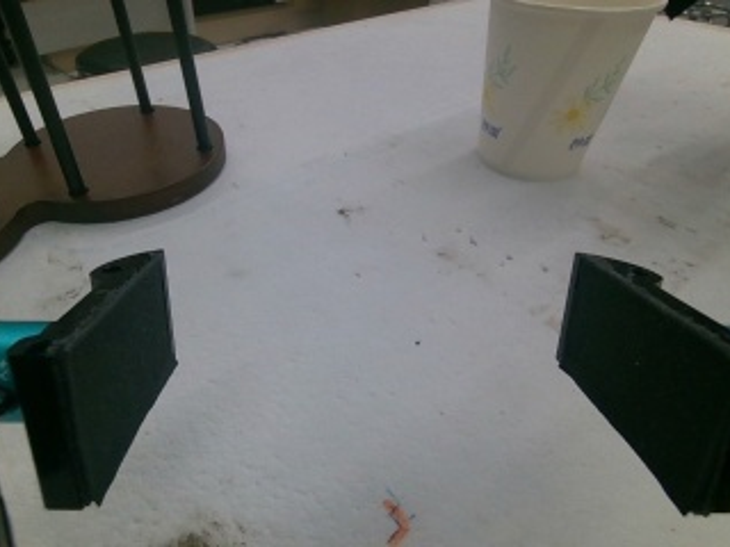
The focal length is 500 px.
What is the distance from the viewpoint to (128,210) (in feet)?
0.693

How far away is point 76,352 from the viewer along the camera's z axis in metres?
0.059

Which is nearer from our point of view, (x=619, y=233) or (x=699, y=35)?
(x=619, y=233)

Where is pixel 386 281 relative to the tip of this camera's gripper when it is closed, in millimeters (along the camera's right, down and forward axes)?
(8, -4, 78)

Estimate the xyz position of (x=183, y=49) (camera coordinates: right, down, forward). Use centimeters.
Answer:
(-8.0, -9.9, 21.0)

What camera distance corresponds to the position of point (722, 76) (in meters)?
0.406

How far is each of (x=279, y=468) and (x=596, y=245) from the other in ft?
0.535

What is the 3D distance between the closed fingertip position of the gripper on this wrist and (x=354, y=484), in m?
0.050

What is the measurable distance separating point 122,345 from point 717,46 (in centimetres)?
57.6

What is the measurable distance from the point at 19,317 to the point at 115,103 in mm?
201

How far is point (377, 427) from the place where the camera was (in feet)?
0.468

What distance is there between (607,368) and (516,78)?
17.7 centimetres

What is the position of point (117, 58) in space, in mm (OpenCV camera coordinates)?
(-538, -469, 1028)

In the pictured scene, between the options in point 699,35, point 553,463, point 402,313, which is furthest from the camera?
point 699,35

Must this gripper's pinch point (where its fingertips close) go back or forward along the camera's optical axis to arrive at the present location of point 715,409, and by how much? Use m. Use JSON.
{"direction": "back", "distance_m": 0.046}

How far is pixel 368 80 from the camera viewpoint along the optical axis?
363mm

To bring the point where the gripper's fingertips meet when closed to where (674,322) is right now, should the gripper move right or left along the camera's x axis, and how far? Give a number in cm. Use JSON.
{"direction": "right", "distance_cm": 4.5}

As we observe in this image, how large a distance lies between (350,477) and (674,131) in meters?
0.303

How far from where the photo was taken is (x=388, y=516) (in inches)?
4.86

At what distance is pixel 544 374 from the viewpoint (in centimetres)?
16.2

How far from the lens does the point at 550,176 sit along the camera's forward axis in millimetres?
259

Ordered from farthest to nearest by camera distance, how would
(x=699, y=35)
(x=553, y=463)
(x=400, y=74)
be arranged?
1. (x=699, y=35)
2. (x=400, y=74)
3. (x=553, y=463)

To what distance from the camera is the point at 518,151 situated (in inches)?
9.93

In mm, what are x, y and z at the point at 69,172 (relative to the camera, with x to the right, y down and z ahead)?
(-125, -43, 198)

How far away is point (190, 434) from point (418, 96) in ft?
0.916

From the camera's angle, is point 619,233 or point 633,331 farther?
point 619,233

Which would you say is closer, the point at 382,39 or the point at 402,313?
the point at 402,313
